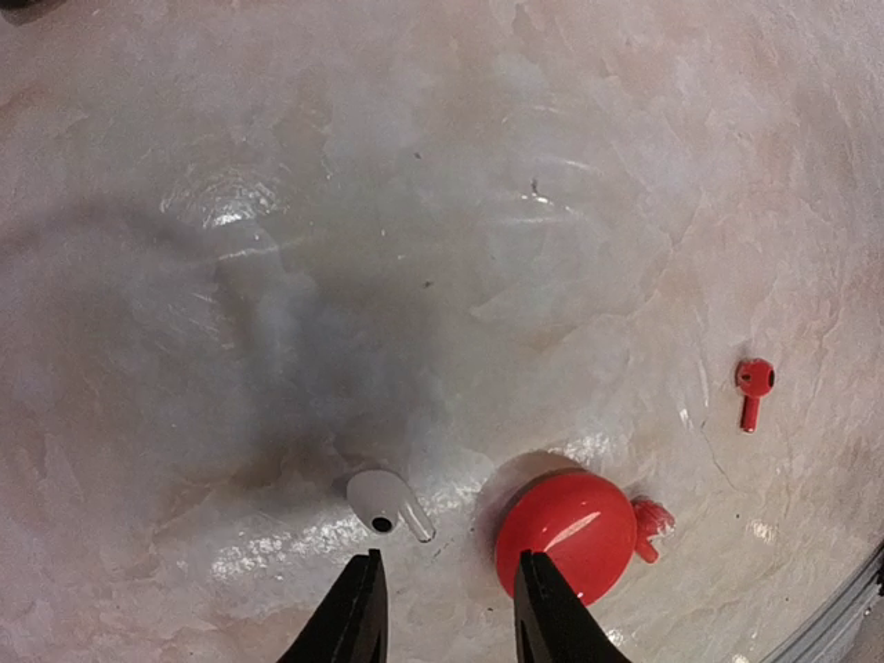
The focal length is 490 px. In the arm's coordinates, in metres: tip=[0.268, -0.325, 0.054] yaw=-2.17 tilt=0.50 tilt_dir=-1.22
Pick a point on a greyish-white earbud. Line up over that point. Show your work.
Greyish-white earbud: pixel (381, 497)
Going straight down, the gripper lands at: (400, 497)
Gap right in the image: about -0.006 m
Gap up in the image: about 0.000 m
Image right, in the arm's axes = (cos(yaw), sin(yaw)) = (cos(-2.17), sin(-2.17)) = (-0.564, -0.826)
Image up, in the arm's axes = (-sin(yaw), cos(yaw)) = (0.826, -0.564)
Move = gap right * image right + gap up * image up = -0.006 * (-0.564, -0.826) + 0.000 * (0.826, -0.564) = (0.003, 0.005) m
New position = tip + move = (0.268, -0.325) + (0.003, 0.005) = (0.271, -0.320) m
Distance to move = sqrt(0.003^2 + 0.005^2) = 0.006 m
Lined up before moving (within 0.02 m)? 0.006 < 0.02, so yes
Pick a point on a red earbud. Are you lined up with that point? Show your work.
Red earbud: pixel (756, 376)
Going straight down, the gripper lands at: (400, 497)
Gap right in the image: about 0.140 m
Gap up in the image: about 0.027 m
Image right, in the arm's axes = (cos(yaw), sin(yaw)) = (cos(-2.17), sin(-2.17)) = (-0.564, -0.826)
Image up, in the arm's axes = (-sin(yaw), cos(yaw)) = (0.826, -0.564)
Move = gap right * image right + gap up * image up = 0.140 * (-0.564, -0.826) + 0.027 * (0.826, -0.564) = (-0.057, -0.131) m
New position = tip + move = (0.268, -0.325) + (-0.057, -0.131) = (0.211, -0.456) m
Distance to move = sqrt((-0.057)^2 + (-0.131)^2) = 0.143 m
Lined up (within 0.02 m)? 0.143 >= 0.02, so no
